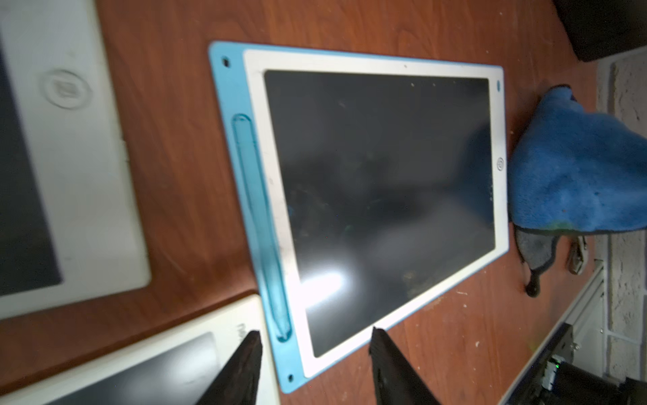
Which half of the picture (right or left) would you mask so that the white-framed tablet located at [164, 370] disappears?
Left.
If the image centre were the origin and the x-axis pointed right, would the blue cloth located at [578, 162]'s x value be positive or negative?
Positive.
